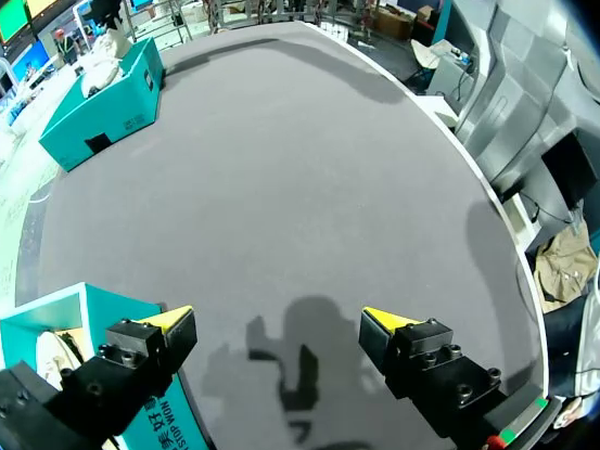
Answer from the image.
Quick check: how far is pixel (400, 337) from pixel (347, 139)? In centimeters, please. 37.1
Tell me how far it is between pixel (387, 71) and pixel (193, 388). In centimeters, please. 277.8
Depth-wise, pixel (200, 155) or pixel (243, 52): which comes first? pixel (200, 155)
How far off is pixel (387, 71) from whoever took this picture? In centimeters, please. 194.5
